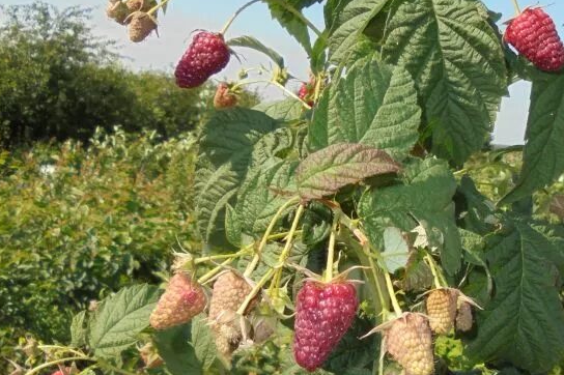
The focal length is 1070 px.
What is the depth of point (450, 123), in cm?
43.6
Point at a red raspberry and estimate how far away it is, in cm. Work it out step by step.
Position in the image: (321, 320)
Edges: (303, 368), (338, 280)
Span in pixels = √((338 − 303)² + (368 − 280)²) = 95 px
Actual span ≈ 3.3 cm
Distance from the camera = focal length × actual span / span in pixels = 1070 × 3.3 / 95 = 37.2 cm
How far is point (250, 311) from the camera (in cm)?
38.7
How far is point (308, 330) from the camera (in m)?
0.375
